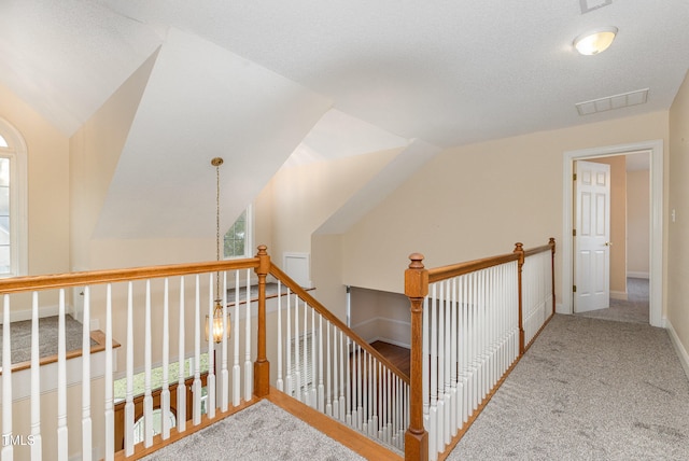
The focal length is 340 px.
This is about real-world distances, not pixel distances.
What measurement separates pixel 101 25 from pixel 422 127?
11.2ft

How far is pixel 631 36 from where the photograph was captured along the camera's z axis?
2439mm

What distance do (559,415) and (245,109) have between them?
11.4 feet

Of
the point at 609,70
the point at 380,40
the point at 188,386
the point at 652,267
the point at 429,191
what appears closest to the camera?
the point at 380,40

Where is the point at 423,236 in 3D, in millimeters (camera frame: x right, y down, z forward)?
(1360, 102, 5848)

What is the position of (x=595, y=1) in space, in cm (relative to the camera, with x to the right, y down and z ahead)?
(152, -139, 206)

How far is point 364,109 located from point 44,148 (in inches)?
165

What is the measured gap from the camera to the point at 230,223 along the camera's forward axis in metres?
4.86

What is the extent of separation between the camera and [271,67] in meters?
2.88

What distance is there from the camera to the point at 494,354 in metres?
2.55

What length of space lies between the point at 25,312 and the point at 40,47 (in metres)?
3.35

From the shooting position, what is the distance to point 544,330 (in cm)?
387

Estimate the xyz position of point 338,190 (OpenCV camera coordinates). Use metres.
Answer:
(-0.10, -0.68, 5.70)

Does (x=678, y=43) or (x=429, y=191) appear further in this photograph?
(x=429, y=191)

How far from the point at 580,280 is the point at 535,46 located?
3380 mm

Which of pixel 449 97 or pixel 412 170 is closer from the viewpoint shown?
pixel 449 97

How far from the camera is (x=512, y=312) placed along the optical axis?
119 inches

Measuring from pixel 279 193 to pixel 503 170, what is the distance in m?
3.98

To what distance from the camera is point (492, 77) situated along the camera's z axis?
3045mm

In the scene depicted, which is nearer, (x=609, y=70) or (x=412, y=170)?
(x=609, y=70)

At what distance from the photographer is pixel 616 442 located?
192cm

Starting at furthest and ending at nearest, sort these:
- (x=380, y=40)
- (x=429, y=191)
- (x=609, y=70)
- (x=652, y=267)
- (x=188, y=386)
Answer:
1. (x=429, y=191)
2. (x=188, y=386)
3. (x=652, y=267)
4. (x=609, y=70)
5. (x=380, y=40)

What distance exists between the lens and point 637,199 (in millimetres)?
7535
